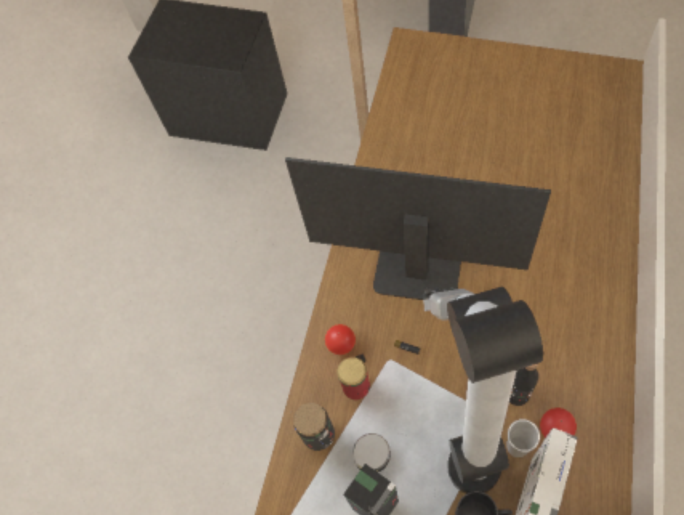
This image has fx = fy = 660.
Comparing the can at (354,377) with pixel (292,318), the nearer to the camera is the can at (354,377).
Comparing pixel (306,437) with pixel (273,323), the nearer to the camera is pixel (306,437).
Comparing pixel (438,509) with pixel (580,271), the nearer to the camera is pixel (438,509).
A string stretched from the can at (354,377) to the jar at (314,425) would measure 0.5 ft.
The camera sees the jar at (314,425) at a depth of 4.7 ft.
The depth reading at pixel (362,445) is 5.0 ft.
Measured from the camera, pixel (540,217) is 4.6 ft away.
